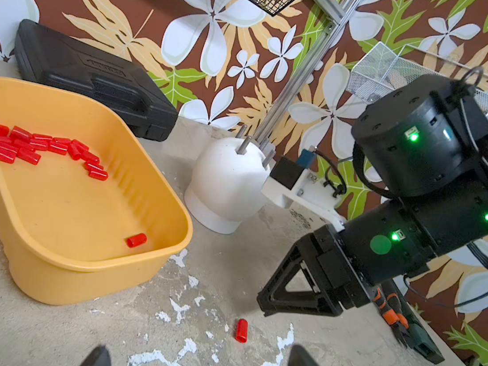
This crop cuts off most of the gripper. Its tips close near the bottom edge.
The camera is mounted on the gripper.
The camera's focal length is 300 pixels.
The yellow tray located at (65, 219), left of the hand or right of it? Use a full sentence.
Answer: To bring the tool in line with the yellow tray, nudge it left.
how much left or right till im lined up with the black case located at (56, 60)
Use a full sentence.
Answer: Relative to the jaws, the side-to-side position of the black case is 20.5 centimetres to the left.
I want to know how far the yellow tray is from the camera. Use a full sentence.
Answer: From the viewpoint of this photo, the yellow tray is 30.4 centimetres away.
The black case — how far ahead of the fingertips along the approach axis? Use a full sentence.
Answer: The gripper's remaining advance to be level with the black case is 39.2 centimetres.
